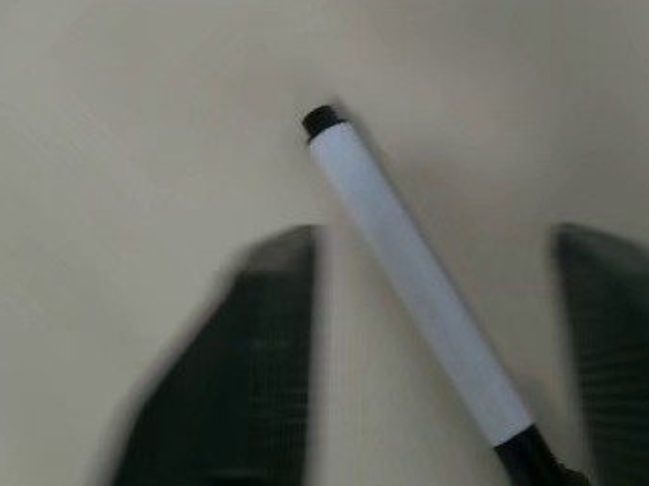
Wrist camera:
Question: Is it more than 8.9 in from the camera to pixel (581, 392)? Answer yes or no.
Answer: No

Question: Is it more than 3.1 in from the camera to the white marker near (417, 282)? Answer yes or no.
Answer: Yes

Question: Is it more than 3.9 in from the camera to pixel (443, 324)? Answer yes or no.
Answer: Yes

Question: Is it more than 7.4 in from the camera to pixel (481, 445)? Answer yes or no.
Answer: No

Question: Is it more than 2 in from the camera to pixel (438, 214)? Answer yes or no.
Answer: Yes

